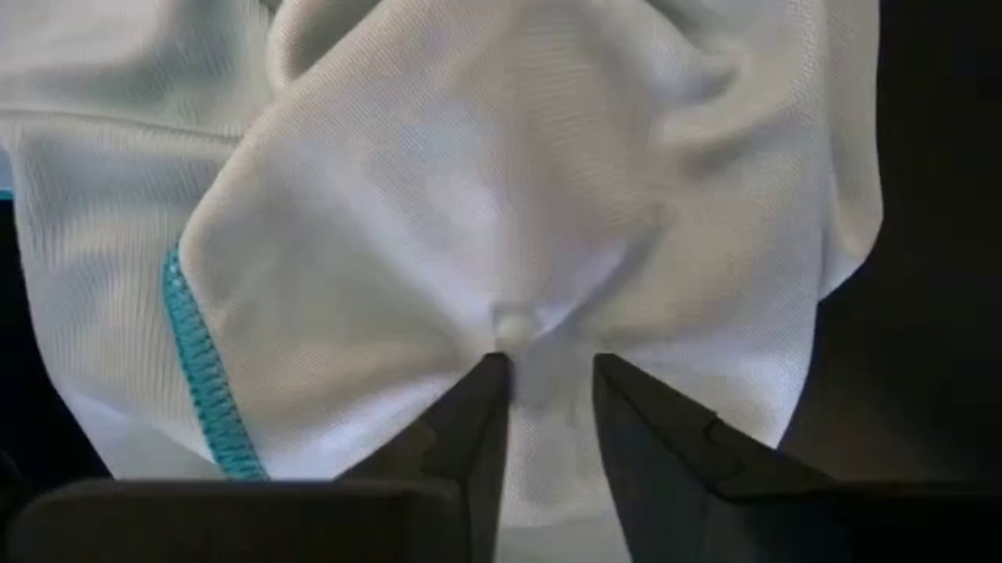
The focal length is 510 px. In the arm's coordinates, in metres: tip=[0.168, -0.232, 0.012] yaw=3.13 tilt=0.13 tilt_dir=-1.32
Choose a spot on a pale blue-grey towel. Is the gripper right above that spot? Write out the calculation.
Pale blue-grey towel: at (517, 204)
Going straight down, the gripper lands at: (550, 359)
Gap right in the picture ≈ -0.007 m
Gap up in the picture ≈ 0.036 m
Picture right, in the arm's axes = (cos(yaw), sin(yaw)) = (cos(3.13), sin(3.13)) = (-1.000, 0.012)
Picture up, in the arm's axes = (-sin(yaw), cos(yaw)) = (-0.012, -1.000)
Move = gap right × picture right + gap up × picture up = -0.007 × (-1.000, 0.012) + 0.036 × (-0.012, -1.000) = (0.007, -0.036) m
Target = tip + move = (0.168, -0.232) + (0.007, -0.036) = (0.175, -0.268) m
Distance to move = √(0.007² + (-0.036)²) = 0.037 m
Lined up (within 0.02 m)? 0.037 ≥ 0.02, so no
